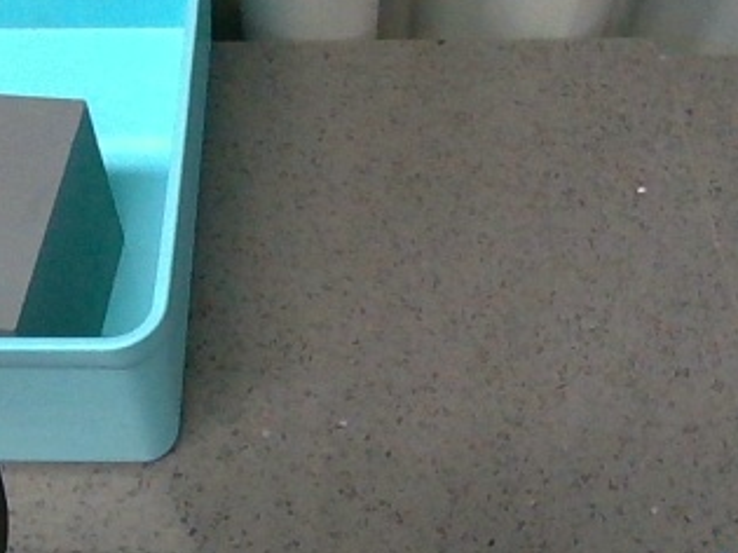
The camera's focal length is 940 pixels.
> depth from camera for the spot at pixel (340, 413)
Roughly 338 millimeters
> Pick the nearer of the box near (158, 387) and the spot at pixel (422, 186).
The box near (158, 387)
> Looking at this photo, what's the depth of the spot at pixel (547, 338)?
Roughly 361 millimeters
